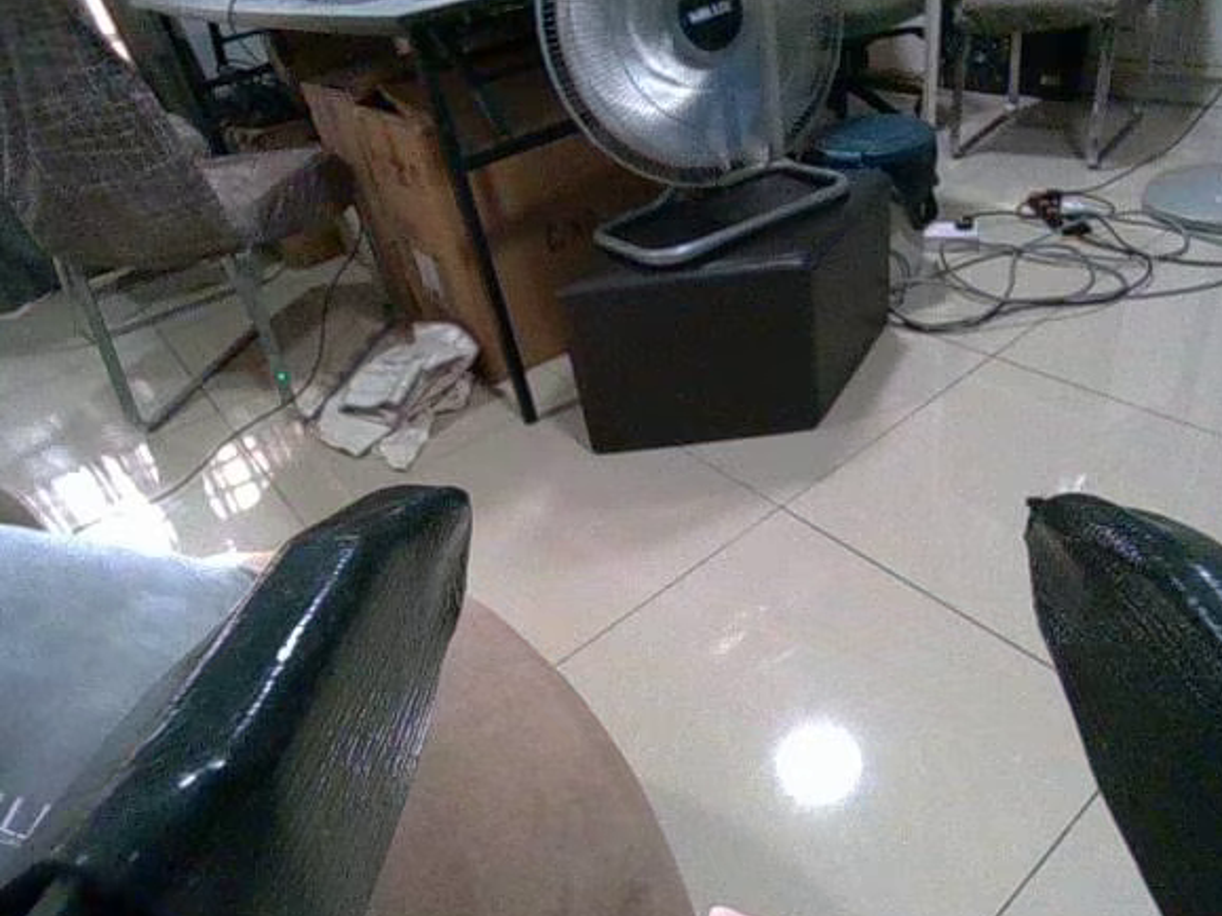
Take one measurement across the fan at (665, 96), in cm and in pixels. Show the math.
Actual span ≈ 37.5 cm
Opposite edges: (564, 101), (828, 88)
Span in pixels = √((828 − 564)² + (101 − 88)²) = 264 px
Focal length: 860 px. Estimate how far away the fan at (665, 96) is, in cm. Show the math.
Depth = focal length × actual span ÷ span in pixels = 860 × 37.5 ÷ 264 = 122.2 cm
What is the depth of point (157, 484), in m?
1.431
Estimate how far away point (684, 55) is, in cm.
113.2
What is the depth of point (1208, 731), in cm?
7.1
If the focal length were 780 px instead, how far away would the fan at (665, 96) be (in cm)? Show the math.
Depth = focal length × actual span ÷ span in pixels = 780 × 37.5 ÷ 264 = 110.8 cm
